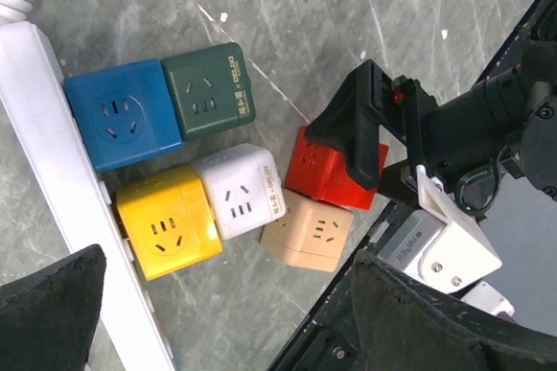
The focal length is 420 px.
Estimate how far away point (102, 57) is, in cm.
30.1
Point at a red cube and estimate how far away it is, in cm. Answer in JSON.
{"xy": [318, 178], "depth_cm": 33.8}
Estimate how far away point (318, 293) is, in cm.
43.8
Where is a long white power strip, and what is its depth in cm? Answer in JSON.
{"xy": [13, 44], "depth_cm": 21.0}
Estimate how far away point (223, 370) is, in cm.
41.1
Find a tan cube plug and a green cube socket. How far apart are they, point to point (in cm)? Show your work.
Tan cube plug: pixel (304, 238), depth ~ 34.2 cm
Green cube socket: pixel (205, 73), depth ~ 27.6 cm
Offset across the image ~ 13.7 cm
Depth offset = 34.2 - 27.6 = 6.6 cm
Straight-line distance = sqrt(offset across the image**2 + depth offset**2) = sqrt(13.7**2 + 6.6**2) = 15.2 cm
